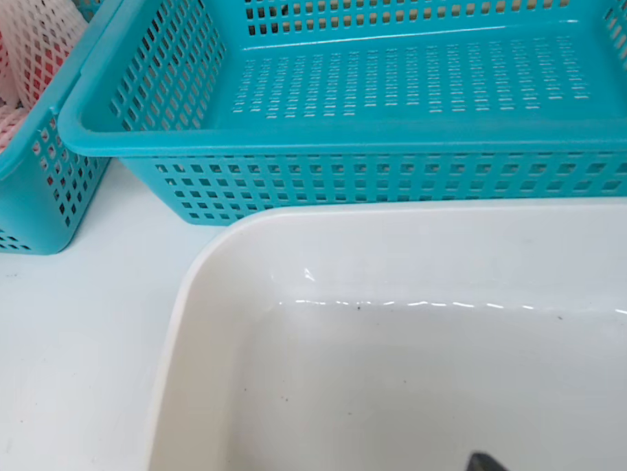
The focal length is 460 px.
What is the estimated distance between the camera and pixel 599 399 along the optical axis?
23.6 centimetres

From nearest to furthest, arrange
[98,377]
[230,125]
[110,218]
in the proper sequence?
[98,377], [110,218], [230,125]

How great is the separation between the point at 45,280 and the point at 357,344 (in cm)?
20.9

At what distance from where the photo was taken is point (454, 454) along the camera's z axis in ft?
0.734

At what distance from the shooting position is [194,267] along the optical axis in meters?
0.211

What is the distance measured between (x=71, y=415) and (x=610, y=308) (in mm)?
280

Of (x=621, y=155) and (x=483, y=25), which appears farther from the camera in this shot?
(x=483, y=25)

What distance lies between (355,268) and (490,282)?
0.065 meters

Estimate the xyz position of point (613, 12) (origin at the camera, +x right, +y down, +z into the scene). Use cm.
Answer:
(20.7, -15.0, 37.6)

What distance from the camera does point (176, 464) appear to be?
0.185 m

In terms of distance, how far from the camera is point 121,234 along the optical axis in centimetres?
30.8

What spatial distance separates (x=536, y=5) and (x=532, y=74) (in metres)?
0.063

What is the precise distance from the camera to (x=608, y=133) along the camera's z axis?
0.191 m

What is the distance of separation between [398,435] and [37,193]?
234mm

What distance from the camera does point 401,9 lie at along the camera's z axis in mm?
398

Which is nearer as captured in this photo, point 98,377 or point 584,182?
point 584,182

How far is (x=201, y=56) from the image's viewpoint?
1.200ft

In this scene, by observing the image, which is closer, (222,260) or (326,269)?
(222,260)

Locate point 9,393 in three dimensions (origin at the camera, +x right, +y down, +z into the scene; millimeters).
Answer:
(-180, 88, 245)

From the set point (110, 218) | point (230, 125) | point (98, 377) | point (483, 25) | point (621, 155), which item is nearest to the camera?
point (621, 155)

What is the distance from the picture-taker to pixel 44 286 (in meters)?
0.286

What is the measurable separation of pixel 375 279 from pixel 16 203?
21.1cm

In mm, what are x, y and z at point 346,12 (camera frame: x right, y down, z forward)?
(24, -176, 399)
